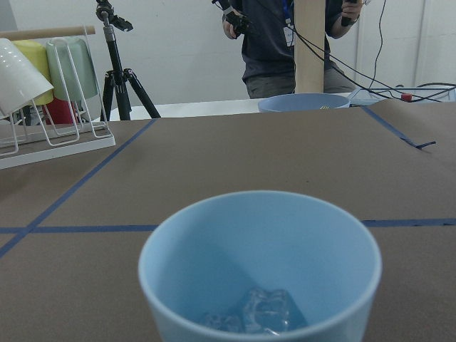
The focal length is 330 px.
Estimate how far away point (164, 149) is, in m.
0.483
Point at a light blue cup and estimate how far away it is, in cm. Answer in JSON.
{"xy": [230, 244], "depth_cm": 14.4}
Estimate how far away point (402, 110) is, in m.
0.571
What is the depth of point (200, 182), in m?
0.367
